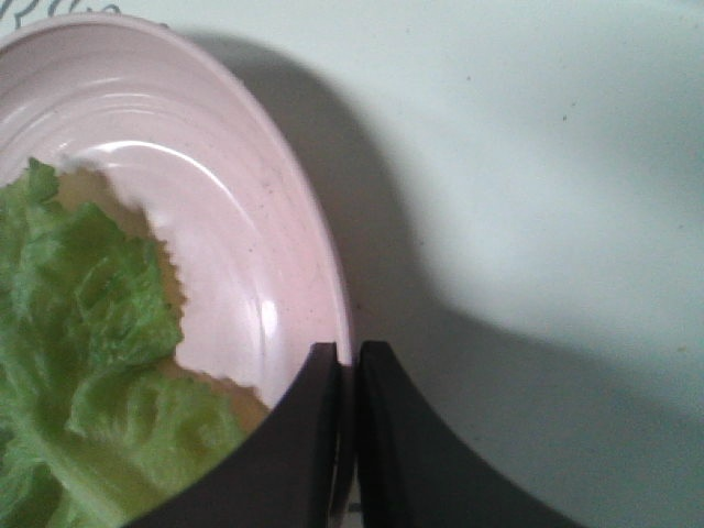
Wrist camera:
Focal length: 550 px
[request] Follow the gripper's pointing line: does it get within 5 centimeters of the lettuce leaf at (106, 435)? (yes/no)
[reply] No
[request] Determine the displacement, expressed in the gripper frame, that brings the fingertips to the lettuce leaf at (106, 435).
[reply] Left: 6.8 centimeters / down: 3.3 centimeters / forward: 2.4 centimeters
